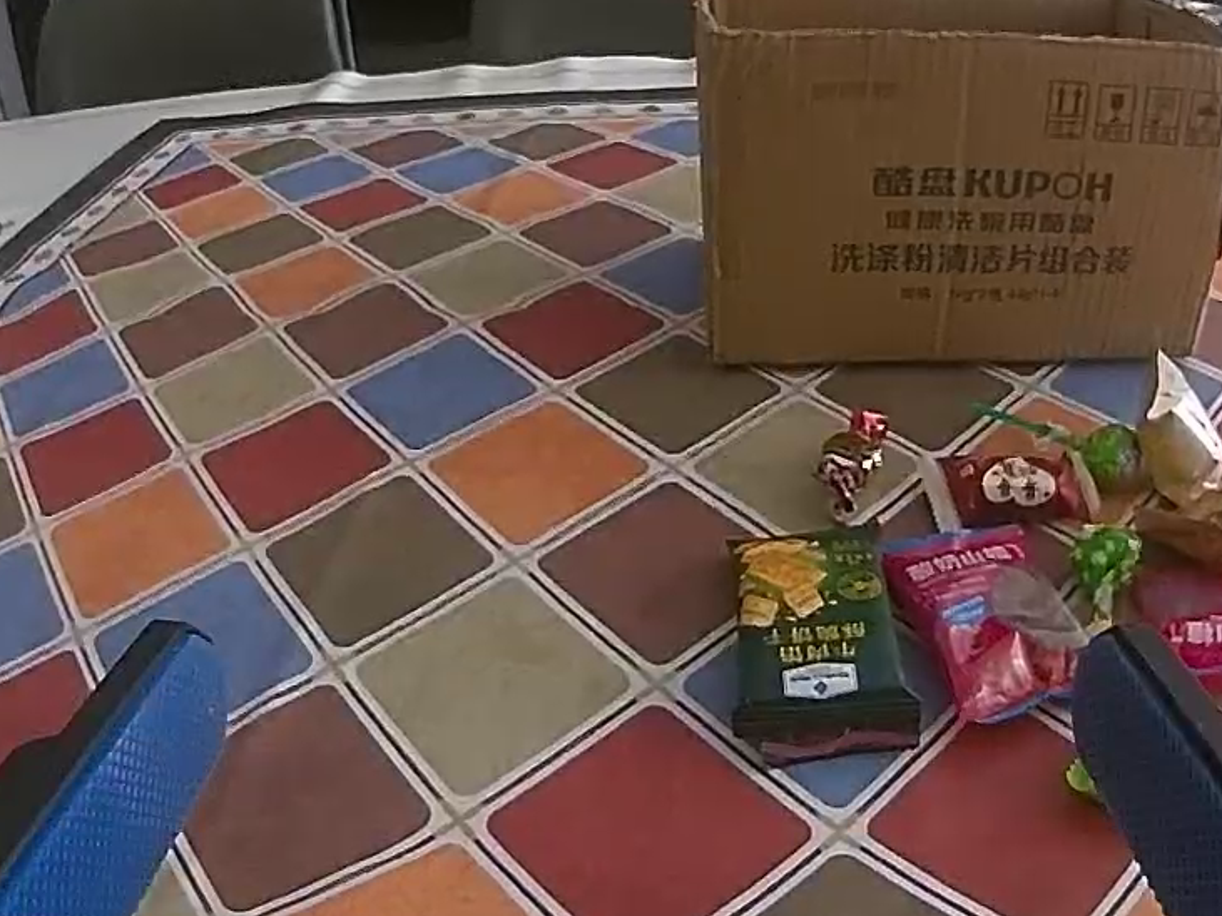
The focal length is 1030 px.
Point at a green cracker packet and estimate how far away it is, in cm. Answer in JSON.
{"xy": [823, 682], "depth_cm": 27.4}
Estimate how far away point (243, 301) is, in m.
0.539
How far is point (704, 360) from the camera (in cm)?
46.3
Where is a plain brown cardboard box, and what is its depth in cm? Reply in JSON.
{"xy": [878, 117], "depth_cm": 38.7}
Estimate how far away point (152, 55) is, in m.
1.012
